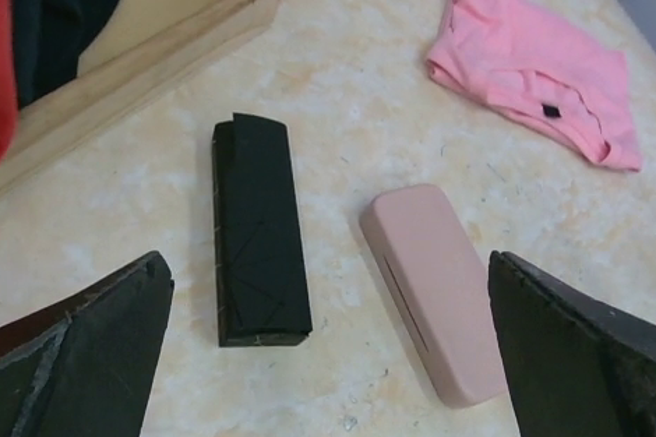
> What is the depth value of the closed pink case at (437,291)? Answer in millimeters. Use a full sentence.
The closed pink case at (437,291) lies at roughly 386 millimeters from the camera.
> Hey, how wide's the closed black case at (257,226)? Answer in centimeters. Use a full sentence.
The closed black case at (257,226) is approximately 5.6 centimeters in width.
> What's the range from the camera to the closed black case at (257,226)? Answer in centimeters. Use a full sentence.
Along the camera's viewing axis, the closed black case at (257,226) is 35.4 centimeters out.
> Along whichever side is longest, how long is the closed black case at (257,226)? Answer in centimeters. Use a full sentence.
The maximum extent of the closed black case at (257,226) is roughly 16.2 centimeters.
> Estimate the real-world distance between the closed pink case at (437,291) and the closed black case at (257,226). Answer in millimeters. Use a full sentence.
From the closed pink case at (437,291) to the closed black case at (257,226) it is 136 millimeters.
